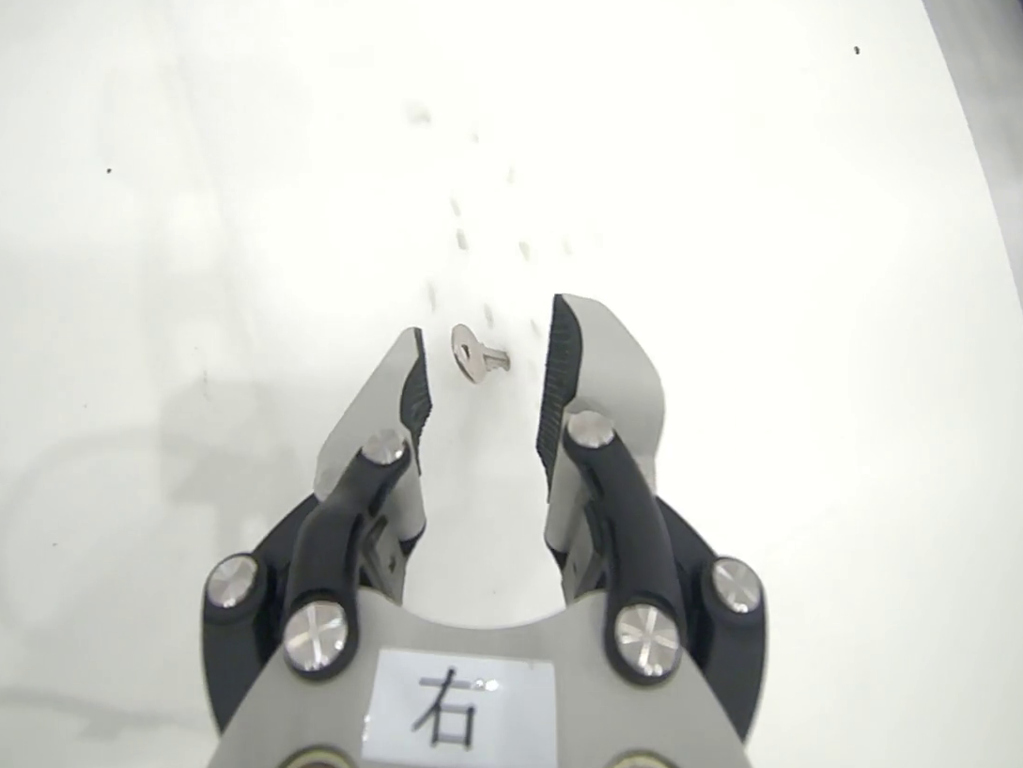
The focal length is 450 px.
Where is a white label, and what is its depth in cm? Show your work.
Pixel: (437, 710)
Endpoints: (370, 704), (556, 720)
Apparent size = sqrt((556 - 370)**2 + (720 - 704)**2) = 187 px
True size ~ 2.1 cm
Depth = focal length * true size / apparent size = 450 * 2.1 / 187 = 5.1 cm
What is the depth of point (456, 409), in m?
0.157
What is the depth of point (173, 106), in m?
0.154
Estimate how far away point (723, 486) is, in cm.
17.3
